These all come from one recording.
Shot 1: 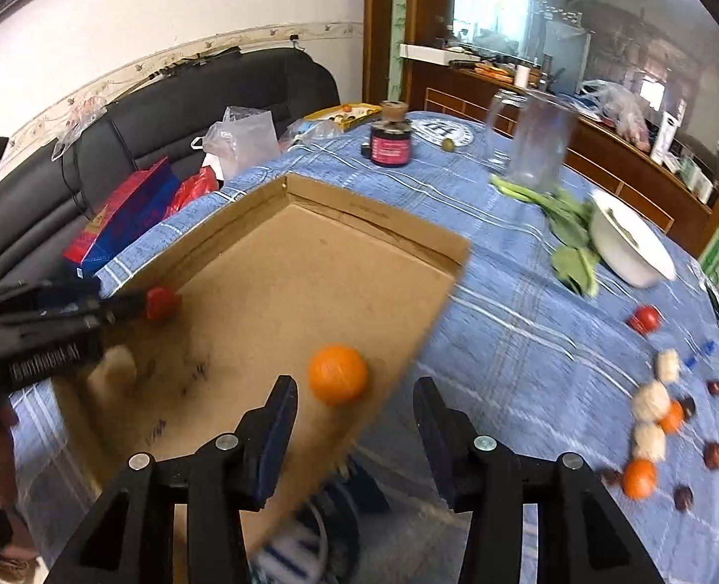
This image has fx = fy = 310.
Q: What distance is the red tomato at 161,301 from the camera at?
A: 20.4 cm
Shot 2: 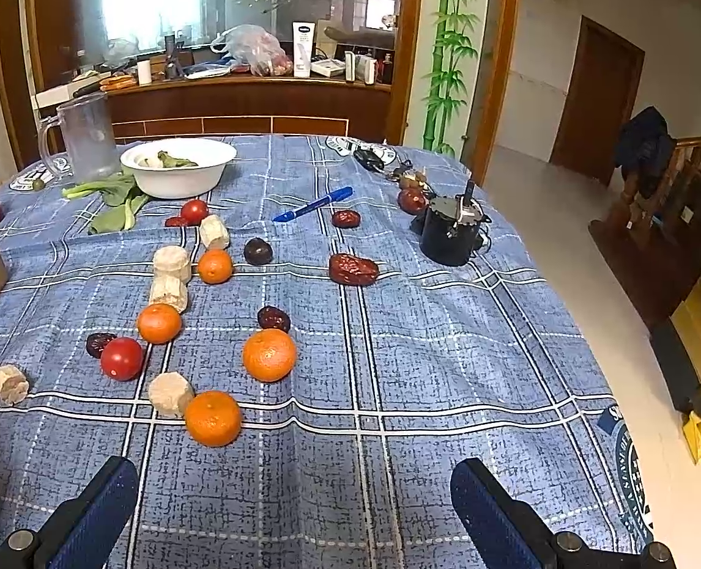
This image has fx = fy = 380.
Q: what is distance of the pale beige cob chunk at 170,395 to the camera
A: 20.5 cm
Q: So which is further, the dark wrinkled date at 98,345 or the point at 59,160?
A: the point at 59,160
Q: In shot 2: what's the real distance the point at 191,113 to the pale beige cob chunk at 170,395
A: 97.2 cm
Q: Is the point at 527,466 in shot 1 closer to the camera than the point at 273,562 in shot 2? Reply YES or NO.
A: YES
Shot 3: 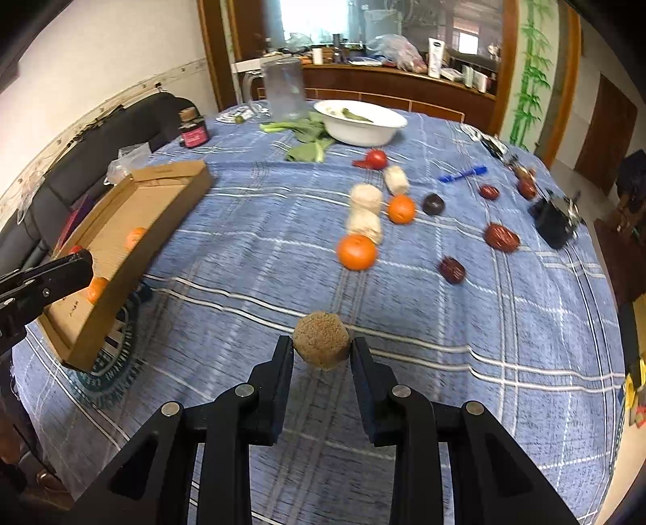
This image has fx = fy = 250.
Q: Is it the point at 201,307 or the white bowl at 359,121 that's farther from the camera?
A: the white bowl at 359,121
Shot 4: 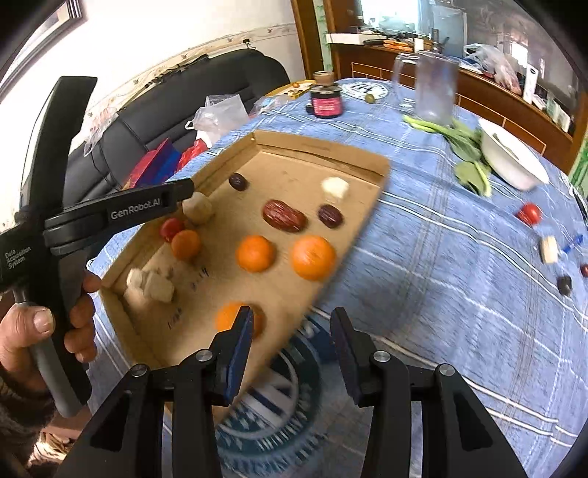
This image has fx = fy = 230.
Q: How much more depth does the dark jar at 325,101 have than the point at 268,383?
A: 17.9 cm
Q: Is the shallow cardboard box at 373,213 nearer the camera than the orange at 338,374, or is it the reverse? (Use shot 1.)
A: the orange
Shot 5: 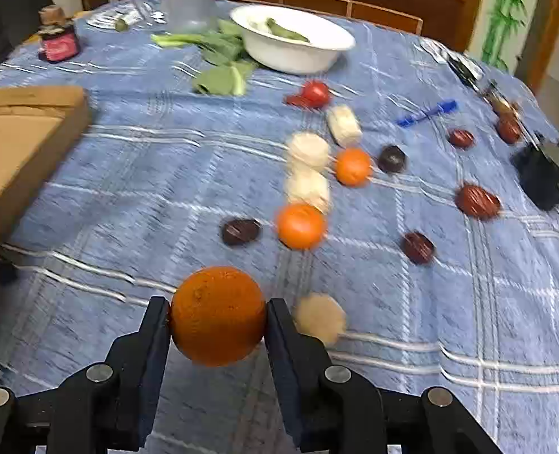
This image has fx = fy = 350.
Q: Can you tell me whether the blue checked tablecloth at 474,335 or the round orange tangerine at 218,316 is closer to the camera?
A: the round orange tangerine
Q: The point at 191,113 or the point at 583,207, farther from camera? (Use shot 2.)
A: the point at 583,207
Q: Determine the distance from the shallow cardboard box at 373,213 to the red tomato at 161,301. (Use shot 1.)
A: 19.6 cm
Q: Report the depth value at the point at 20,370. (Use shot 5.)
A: 15.4 cm
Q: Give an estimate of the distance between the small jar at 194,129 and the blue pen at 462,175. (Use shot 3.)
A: 50.7 cm
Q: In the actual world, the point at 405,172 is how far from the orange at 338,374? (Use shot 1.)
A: 30.3 cm
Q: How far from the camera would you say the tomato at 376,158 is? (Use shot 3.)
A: 30.1 cm
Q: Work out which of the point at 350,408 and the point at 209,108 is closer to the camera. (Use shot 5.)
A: the point at 350,408
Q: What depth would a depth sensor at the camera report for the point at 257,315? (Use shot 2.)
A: 28.1 cm
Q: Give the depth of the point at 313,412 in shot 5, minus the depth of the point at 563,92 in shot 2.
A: -341.3 cm
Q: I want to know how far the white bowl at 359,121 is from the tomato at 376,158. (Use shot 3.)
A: 6.3 cm
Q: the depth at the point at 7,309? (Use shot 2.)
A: 25.8 cm
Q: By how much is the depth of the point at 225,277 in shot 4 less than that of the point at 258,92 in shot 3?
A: 78.6 cm
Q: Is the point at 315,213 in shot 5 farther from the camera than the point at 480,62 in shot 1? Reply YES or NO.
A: NO
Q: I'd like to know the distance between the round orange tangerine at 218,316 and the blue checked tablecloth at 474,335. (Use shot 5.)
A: 19.5 cm
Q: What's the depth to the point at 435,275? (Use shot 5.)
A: 23.7 cm
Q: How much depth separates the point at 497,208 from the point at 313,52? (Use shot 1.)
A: 76.8 cm
